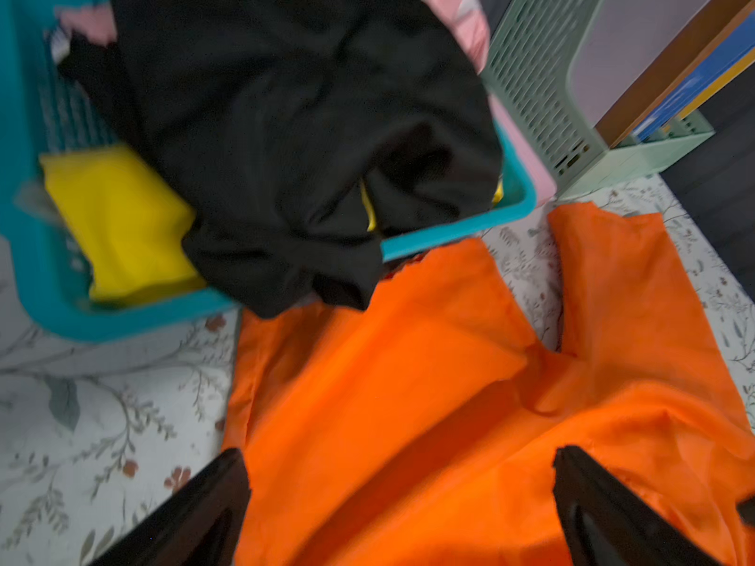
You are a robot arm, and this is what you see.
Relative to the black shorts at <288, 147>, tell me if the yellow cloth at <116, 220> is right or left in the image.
Left.
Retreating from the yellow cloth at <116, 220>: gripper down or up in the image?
Down.
